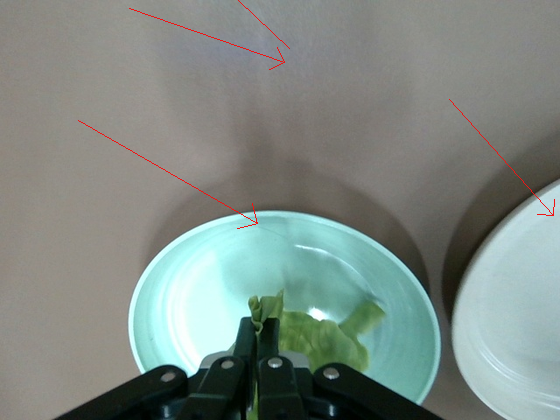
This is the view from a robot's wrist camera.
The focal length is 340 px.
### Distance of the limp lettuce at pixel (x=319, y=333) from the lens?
6.8 inches

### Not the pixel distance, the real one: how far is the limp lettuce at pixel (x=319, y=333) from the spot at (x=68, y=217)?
6.8 inches

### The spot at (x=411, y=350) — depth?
7.7 inches

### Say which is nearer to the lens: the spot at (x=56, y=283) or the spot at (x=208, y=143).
the spot at (x=208, y=143)

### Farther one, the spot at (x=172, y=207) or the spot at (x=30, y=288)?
the spot at (x=30, y=288)

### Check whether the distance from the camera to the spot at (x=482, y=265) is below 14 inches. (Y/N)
Y

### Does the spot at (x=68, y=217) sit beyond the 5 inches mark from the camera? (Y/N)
Y

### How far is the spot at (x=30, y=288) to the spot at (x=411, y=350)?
10.3 inches

